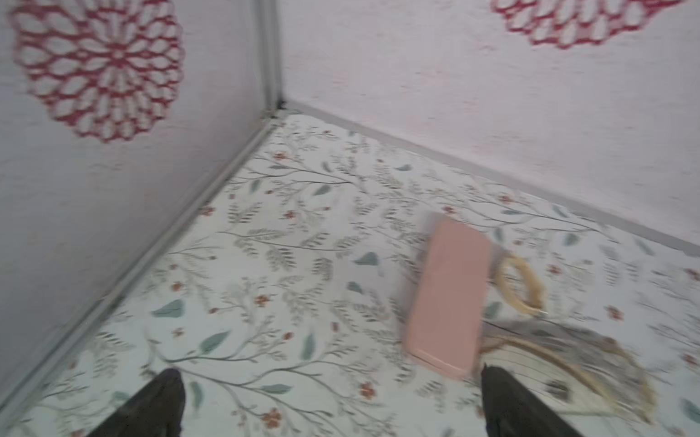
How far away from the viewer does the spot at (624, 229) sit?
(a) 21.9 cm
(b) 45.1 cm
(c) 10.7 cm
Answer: b
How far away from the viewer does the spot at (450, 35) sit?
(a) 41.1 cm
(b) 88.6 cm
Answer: a
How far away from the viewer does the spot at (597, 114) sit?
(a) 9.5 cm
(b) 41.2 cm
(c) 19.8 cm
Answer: b
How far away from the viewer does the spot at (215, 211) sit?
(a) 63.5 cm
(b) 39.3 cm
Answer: b
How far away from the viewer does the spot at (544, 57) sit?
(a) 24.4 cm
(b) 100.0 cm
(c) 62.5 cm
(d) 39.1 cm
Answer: d
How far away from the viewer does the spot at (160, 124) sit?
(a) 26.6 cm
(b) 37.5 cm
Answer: b
